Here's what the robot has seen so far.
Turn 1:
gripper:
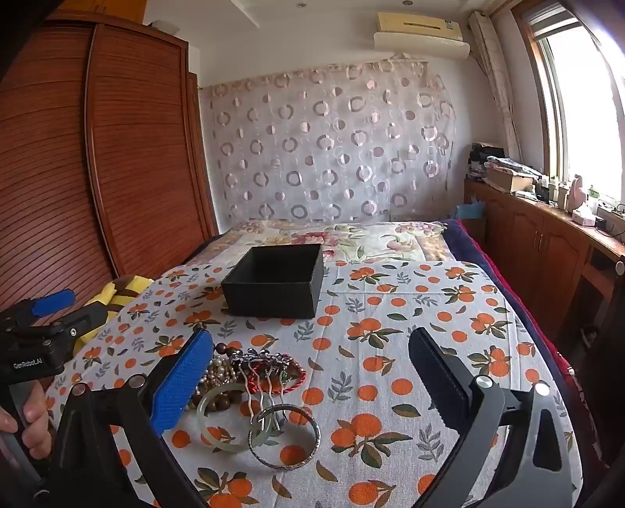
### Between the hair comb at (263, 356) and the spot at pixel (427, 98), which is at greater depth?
I'd go with the spot at pixel (427, 98).

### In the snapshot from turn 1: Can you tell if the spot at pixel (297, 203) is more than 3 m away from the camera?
Nope

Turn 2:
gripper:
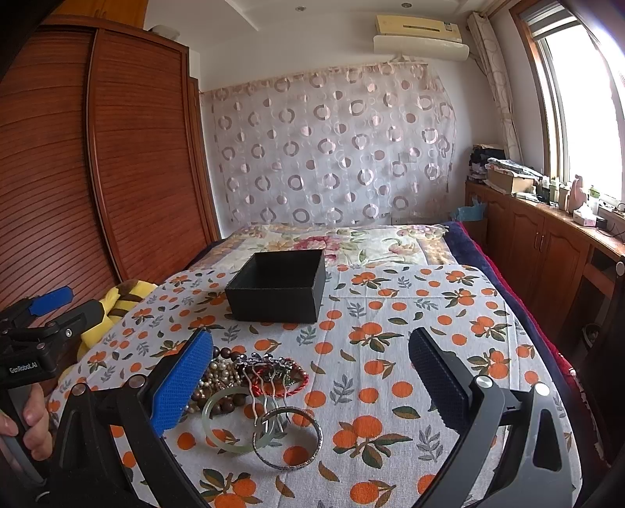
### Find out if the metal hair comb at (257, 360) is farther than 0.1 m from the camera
Yep

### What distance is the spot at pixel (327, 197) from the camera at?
About 2.17 m.

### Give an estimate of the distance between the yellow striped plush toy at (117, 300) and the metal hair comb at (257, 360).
0.59 m or so.

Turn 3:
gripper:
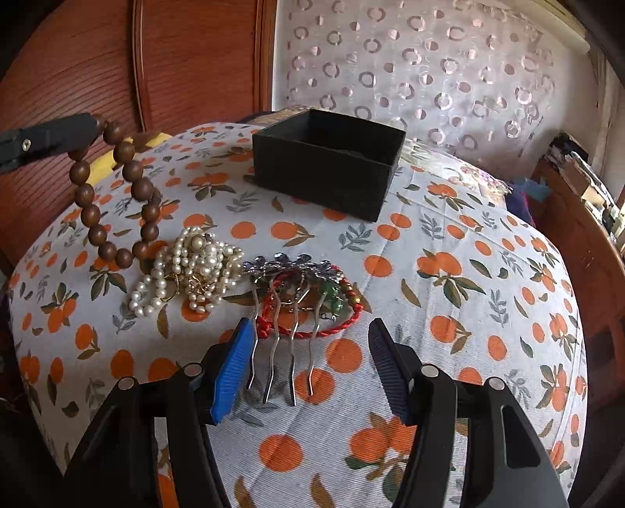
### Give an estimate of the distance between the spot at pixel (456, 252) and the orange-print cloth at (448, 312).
0.07 m

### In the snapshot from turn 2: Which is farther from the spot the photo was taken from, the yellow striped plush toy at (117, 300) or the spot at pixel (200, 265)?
The spot at pixel (200, 265) lies farther out.

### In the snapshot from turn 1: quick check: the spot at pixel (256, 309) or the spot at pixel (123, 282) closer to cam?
Should be the spot at pixel (256, 309).

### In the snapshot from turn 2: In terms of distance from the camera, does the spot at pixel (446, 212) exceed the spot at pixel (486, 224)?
Yep

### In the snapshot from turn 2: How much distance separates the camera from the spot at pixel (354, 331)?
Close to 0.30 m.

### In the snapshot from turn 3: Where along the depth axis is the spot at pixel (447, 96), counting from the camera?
About 1.32 m.

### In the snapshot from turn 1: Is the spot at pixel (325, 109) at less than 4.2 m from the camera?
Yep

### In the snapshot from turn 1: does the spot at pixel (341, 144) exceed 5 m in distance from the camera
Nope

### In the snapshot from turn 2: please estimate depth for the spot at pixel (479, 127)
Around 1.57 m.

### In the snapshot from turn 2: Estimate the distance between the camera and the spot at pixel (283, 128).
Close to 1.95 m.

